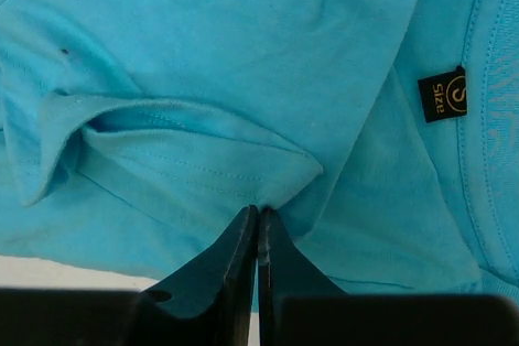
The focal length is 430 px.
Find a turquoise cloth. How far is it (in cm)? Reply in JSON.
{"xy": [148, 69], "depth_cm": 17.7}
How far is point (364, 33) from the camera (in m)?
0.153
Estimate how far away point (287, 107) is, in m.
0.167
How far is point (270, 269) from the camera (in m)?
0.091
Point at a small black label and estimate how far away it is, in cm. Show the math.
Position in the image: (444, 100)
Opposite edges: (421, 99), (465, 90)
Span in the image = √((465 - 421)² + (99 - 90)²) = 45 px
True span ≈ 1.6 cm
Depth = focal length × true span / span in the image = 430 × 1.6 / 45 = 15.3 cm
